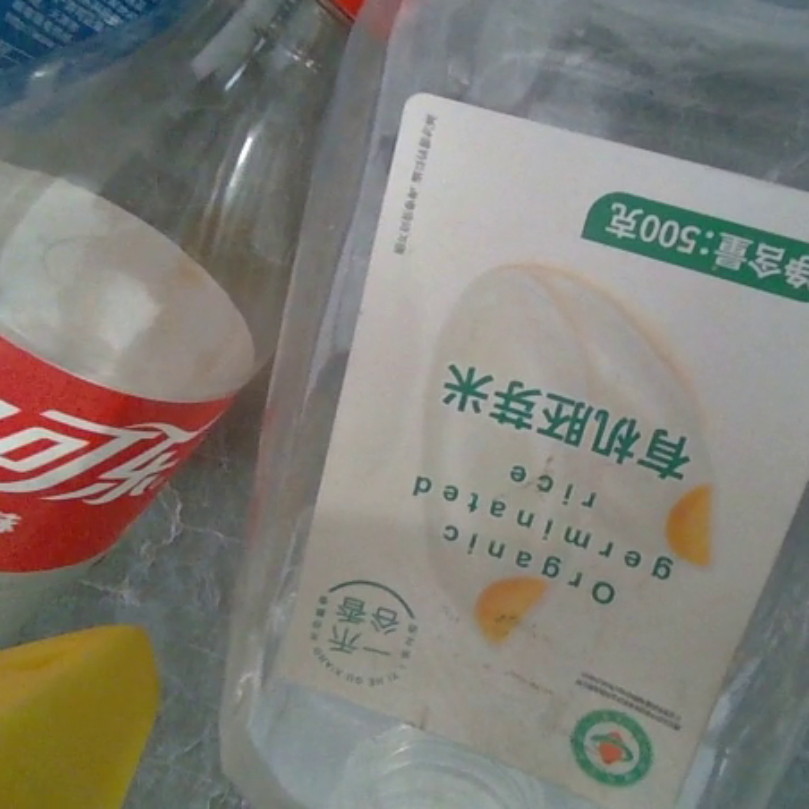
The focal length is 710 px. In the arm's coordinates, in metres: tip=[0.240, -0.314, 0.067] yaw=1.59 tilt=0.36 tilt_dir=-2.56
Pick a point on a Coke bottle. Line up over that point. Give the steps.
Coke bottle: at (68, 416)
Spot straight below the gripper: (502, 629)
Error right in the picture ≈ -0.064 m
Error up in the picture ≈ 0.029 m
Picture right, in the arm's axes = (cos(yaw), sin(yaw)) = (cos(1.59), sin(1.59)) = (-0.019, 1.000)
Picture up, in the arm's axes = (-sin(yaw), cos(yaw)) = (-1.000, -0.019)
Move = error right × picture right + error up × picture up = -0.064 × (-0.019, 1.000) + 0.029 × (-1.000, -0.019) = (-0.028, -0.065) m
New position = tip + move = (0.240, -0.314) + (-0.028, -0.065) = (0.212, -0.379) m
Length of the move = √((-0.028)² + (-0.065)²) = 0.071 m
Lined up to begin with (within 0.02 m)? 0.071 ≥ 0.02, so no
